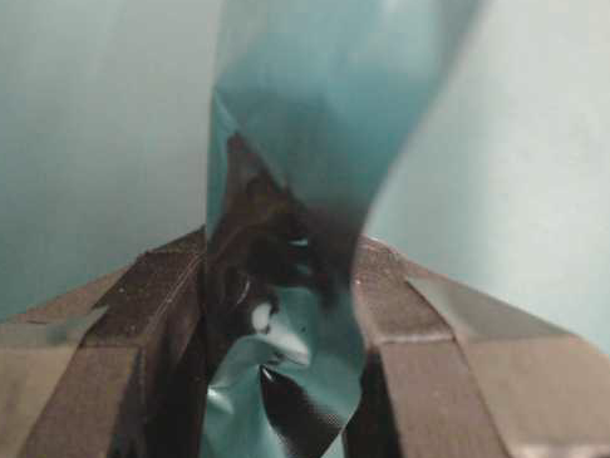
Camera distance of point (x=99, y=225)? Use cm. about 14.3 cm
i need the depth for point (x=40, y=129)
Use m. about 0.150 m
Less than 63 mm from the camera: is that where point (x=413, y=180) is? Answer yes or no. no
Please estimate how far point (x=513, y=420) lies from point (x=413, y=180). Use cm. about 9.2 cm
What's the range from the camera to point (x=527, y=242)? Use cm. about 15.4 cm
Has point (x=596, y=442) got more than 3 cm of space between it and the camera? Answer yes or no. yes
